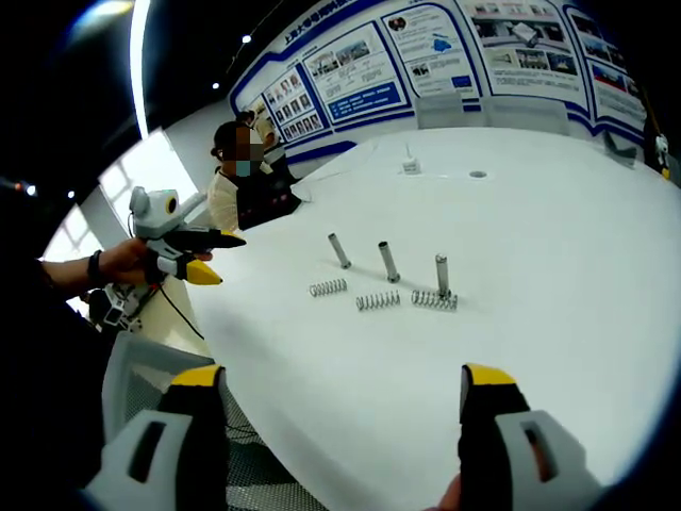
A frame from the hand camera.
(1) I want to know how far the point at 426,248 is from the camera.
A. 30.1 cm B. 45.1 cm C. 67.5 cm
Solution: A.
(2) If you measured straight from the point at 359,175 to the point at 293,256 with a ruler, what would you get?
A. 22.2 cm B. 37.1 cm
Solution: B.
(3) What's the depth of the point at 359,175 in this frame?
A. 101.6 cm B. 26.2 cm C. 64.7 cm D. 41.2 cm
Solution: C.
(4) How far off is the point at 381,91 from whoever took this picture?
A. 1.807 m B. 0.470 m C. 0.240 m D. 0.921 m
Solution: A.
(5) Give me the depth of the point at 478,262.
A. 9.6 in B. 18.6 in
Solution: A.
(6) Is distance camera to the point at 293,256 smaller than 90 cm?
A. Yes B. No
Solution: A.
